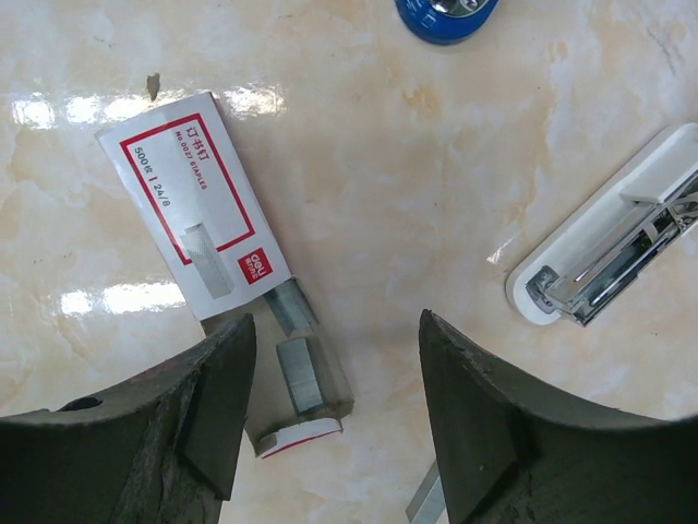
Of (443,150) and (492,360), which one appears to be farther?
(443,150)

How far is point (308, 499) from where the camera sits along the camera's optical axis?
198 mm

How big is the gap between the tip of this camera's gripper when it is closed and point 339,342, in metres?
0.033

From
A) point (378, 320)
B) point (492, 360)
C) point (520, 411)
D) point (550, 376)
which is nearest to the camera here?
point (520, 411)

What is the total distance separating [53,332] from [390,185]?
140 mm

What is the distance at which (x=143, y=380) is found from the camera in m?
0.088

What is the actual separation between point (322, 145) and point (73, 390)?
13.6 cm

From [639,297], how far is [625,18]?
12.2 centimetres

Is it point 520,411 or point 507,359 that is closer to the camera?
point 520,411

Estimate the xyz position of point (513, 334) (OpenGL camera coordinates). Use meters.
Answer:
(0.075, -0.031, -0.194)

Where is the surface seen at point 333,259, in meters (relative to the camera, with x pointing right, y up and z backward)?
(-0.006, 0.003, -0.171)

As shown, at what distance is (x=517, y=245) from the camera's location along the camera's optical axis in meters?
0.183

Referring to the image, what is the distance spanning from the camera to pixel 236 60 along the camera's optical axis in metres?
0.147

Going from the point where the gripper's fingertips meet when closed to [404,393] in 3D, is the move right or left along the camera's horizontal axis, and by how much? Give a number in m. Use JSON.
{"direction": "right", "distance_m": 0.029}

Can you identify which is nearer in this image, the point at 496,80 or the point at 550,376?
the point at 496,80

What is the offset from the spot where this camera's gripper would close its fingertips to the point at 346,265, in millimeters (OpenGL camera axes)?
(3, 20, -23)

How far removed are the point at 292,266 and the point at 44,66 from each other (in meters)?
0.106

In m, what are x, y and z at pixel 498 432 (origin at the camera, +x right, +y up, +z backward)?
(0.027, -0.030, -0.076)

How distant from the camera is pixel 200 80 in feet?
0.480

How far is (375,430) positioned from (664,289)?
0.153 m

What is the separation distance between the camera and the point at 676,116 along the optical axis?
181mm

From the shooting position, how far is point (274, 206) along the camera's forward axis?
161mm

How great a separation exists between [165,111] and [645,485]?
14.1 centimetres

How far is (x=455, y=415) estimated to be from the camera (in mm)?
104

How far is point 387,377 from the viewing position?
18.9 cm

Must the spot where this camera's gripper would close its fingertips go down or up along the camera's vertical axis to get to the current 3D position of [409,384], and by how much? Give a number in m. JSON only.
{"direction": "down", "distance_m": 0.033}

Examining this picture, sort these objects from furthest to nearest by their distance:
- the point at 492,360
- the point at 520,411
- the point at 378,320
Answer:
1. the point at 378,320
2. the point at 492,360
3. the point at 520,411
